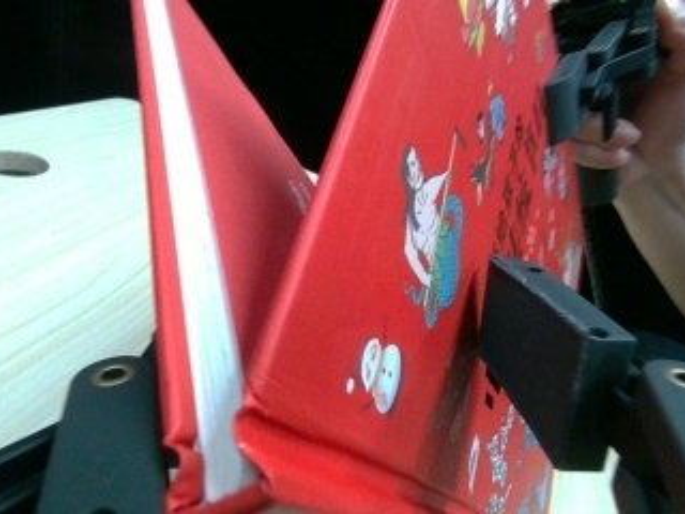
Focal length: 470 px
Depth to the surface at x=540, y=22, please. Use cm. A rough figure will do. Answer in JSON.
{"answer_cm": 19}

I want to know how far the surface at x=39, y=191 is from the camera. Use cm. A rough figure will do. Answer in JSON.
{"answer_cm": 35}

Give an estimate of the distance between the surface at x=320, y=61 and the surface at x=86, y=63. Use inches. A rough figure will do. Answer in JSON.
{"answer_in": 30}

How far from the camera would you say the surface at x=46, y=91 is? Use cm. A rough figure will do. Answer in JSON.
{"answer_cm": 140}

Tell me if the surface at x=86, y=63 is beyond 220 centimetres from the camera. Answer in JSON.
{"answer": false}

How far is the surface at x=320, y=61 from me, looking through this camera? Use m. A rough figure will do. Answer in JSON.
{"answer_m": 1.28}

